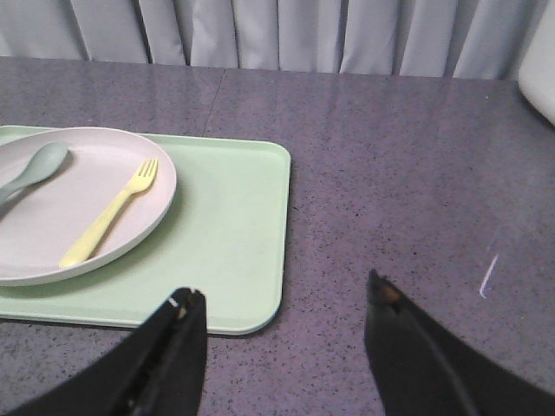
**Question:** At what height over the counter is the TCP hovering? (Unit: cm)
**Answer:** The tips are 19.5 cm up.

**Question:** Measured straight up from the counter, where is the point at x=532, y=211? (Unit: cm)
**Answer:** Its height is 0.0 cm.

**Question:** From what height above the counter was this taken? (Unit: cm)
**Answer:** It's 29.4 cm up.

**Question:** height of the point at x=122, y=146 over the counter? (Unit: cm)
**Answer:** Its height is 1.9 cm.

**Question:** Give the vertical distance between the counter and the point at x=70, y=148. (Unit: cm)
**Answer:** Its height is 1.7 cm.

